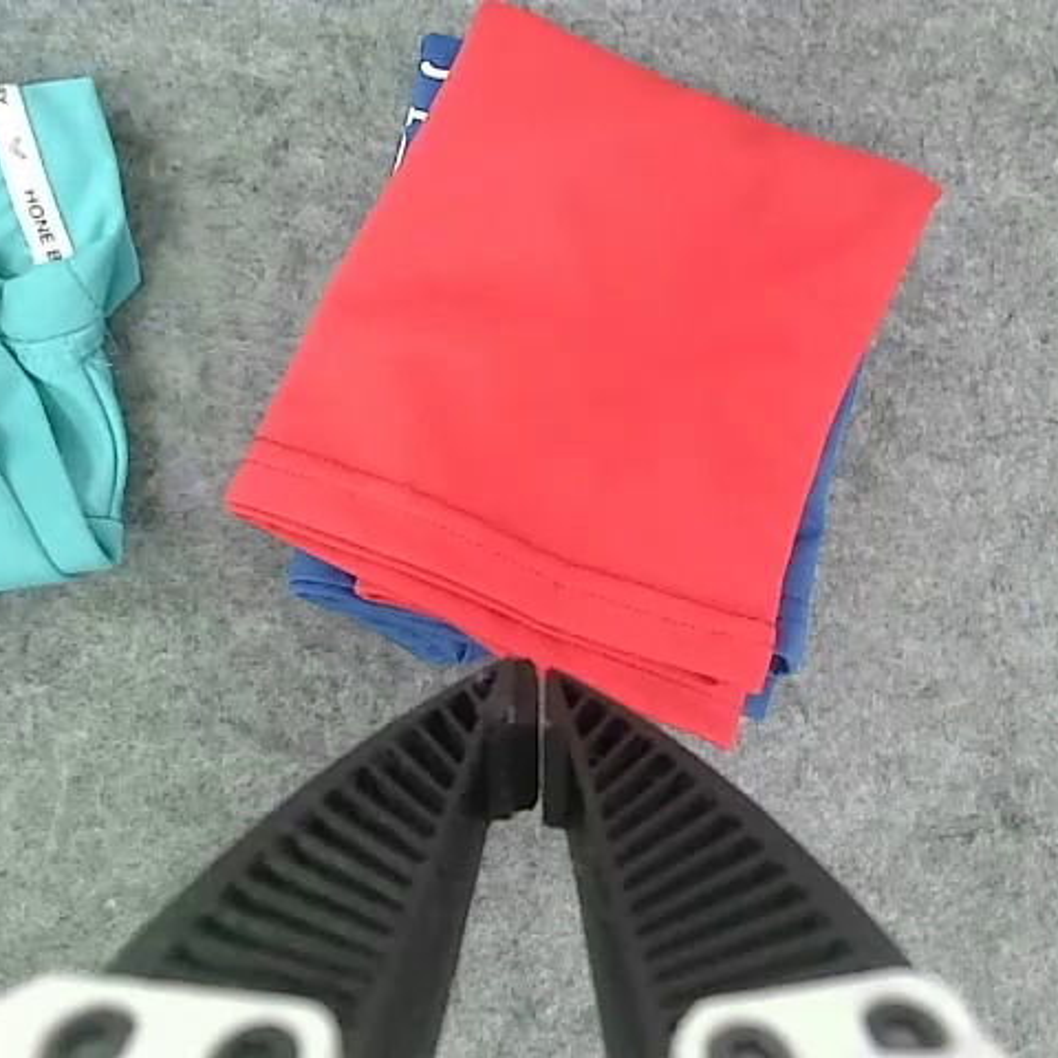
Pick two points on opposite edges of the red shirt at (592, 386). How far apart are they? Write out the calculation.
Physical size ≈ 15.9 cm
Edge pixels: (485, 649), (710, 98)
Size in pixels = sqrt((710 - 485)^2 + (649 - 98)^2) = 595 px
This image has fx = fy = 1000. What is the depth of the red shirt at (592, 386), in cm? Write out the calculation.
Depth = focal length * physical size / size in pixels = 1000 * 15.9 / 595 = 26.7 cm
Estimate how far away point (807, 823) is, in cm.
31.8
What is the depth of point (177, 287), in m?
0.277
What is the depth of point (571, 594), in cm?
23.9
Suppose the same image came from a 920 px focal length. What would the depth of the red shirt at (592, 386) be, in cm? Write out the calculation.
Depth = focal length * physical size / size in pixels = 920 * 15.9 / 595 = 24.6 cm
